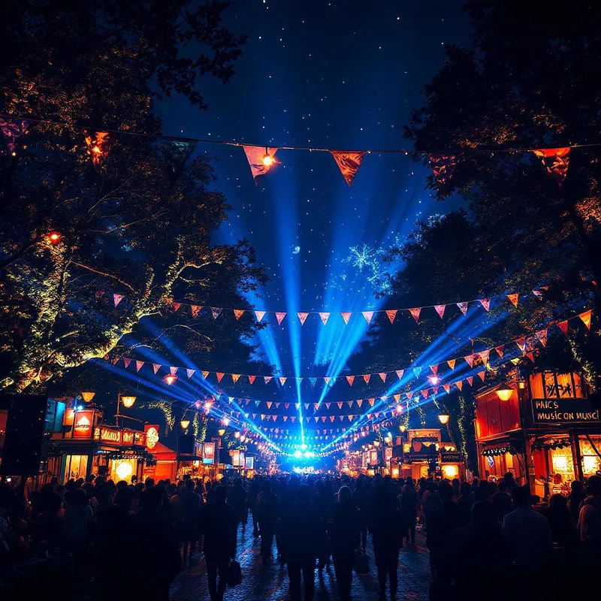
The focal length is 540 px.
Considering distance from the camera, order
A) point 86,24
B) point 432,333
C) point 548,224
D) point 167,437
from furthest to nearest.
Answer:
point 167,437
point 432,333
point 548,224
point 86,24

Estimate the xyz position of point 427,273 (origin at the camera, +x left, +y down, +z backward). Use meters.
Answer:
(-9.15, -1.92, -38.75)

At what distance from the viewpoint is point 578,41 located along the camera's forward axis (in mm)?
13445

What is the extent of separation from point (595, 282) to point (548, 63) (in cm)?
595

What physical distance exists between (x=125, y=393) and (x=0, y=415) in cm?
1149

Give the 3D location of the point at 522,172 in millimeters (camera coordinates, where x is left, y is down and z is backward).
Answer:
(-6875, -3967, -16703)

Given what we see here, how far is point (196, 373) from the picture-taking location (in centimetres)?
4166

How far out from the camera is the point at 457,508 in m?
8.20

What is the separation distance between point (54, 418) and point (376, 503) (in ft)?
67.3

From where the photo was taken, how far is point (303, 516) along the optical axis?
8672 mm

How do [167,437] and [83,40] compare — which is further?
[167,437]

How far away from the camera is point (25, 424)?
1341 centimetres

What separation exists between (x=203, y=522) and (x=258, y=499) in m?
7.61

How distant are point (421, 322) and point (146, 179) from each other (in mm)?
21899

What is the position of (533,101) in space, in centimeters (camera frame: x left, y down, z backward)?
(-622, -530, -1438)

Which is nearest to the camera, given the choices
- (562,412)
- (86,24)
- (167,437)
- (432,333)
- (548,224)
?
(86,24)

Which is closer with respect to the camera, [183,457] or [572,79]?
[572,79]

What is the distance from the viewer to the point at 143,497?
568 cm

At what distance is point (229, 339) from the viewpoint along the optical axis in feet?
138

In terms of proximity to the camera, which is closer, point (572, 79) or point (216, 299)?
point (572, 79)

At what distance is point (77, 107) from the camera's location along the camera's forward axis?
42.3 feet

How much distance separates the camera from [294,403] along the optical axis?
47.6 m

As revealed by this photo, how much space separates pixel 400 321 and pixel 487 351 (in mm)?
21631
